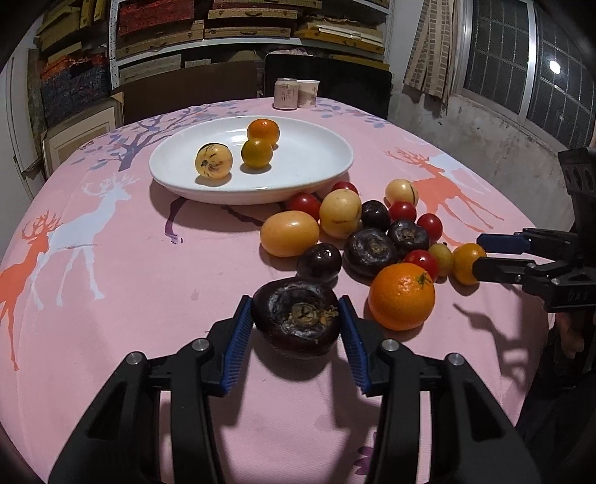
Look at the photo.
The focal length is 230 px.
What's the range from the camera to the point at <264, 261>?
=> 17.4 centimeters
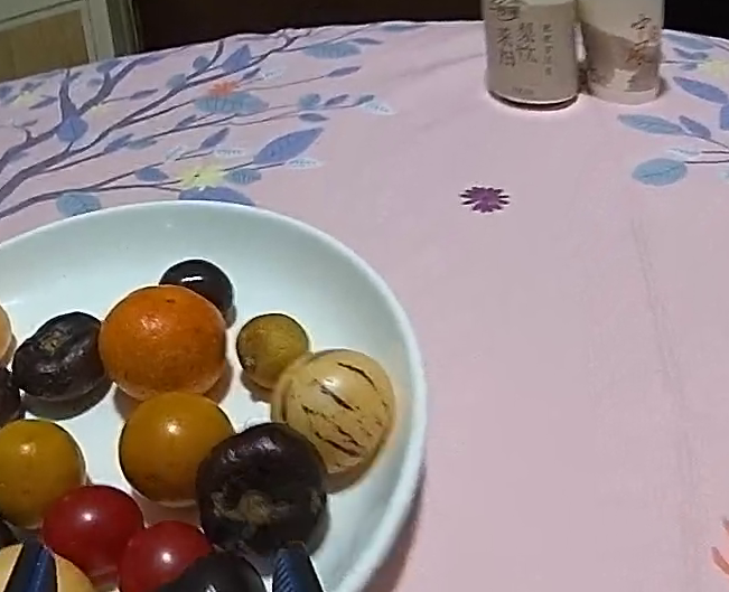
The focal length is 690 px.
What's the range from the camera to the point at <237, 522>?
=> 18.3 centimeters
